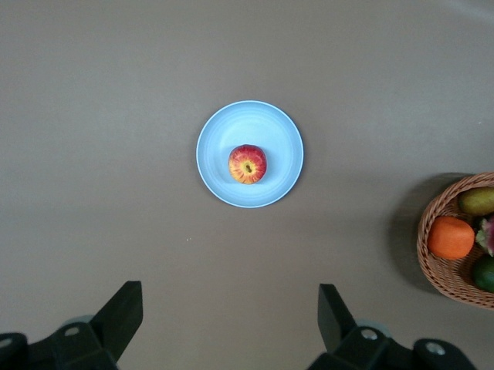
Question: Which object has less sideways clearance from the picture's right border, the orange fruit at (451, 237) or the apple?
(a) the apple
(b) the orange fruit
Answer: (b) the orange fruit

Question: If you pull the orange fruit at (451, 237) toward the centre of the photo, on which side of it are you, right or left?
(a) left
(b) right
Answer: (a) left

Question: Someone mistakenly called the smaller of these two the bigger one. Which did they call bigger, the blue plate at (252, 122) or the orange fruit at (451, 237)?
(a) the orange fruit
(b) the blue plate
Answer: (a) the orange fruit

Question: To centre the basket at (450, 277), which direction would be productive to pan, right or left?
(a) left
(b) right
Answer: (b) right

